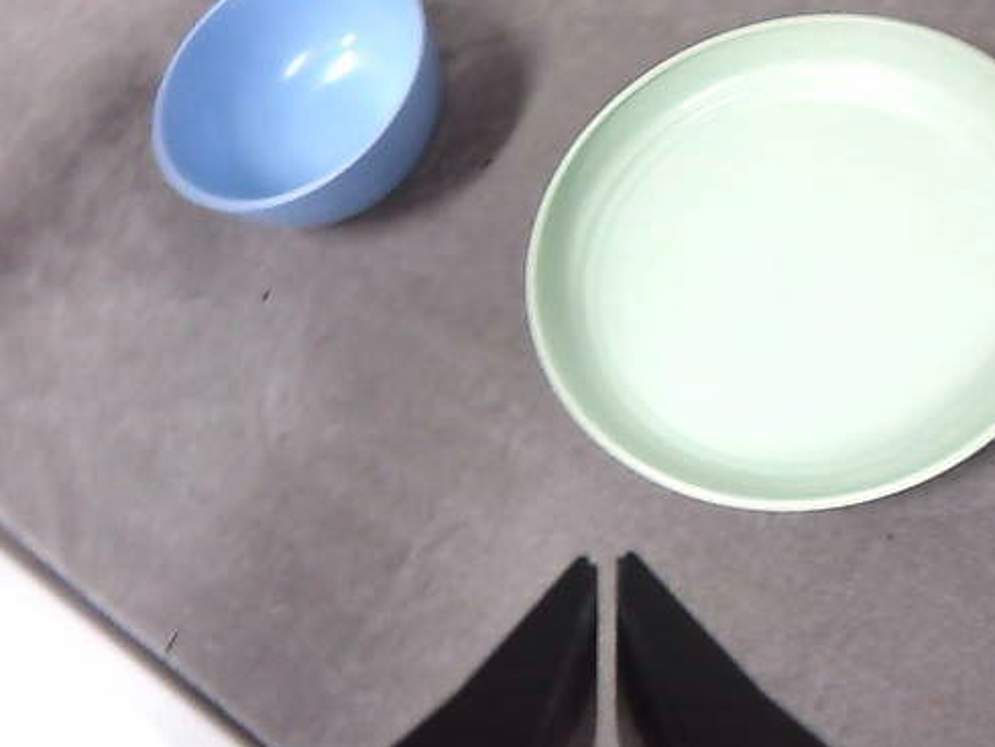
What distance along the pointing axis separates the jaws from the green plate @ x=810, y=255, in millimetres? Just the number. 245
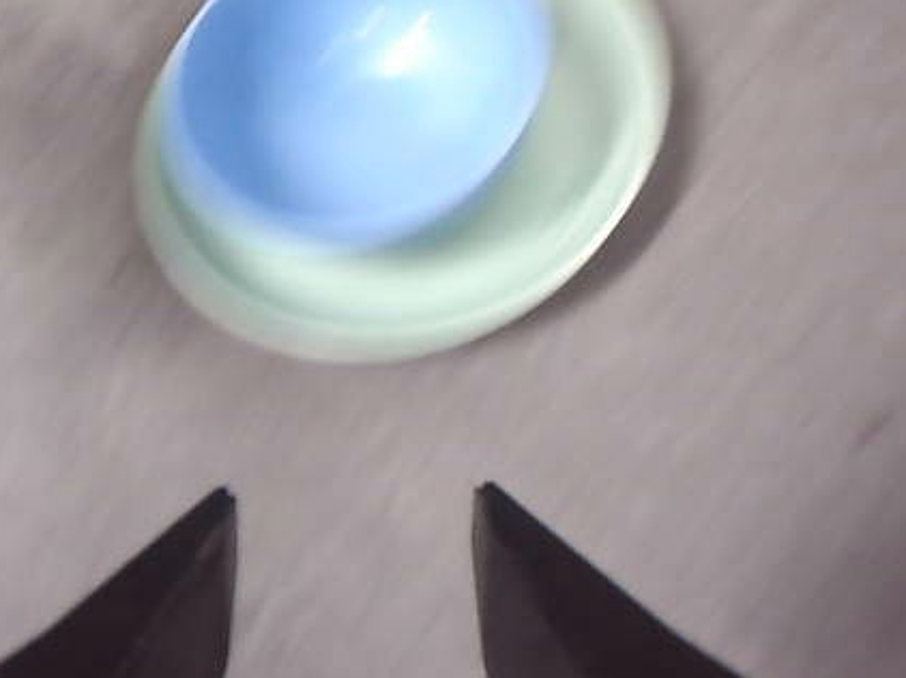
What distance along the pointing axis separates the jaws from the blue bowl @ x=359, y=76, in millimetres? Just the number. 299
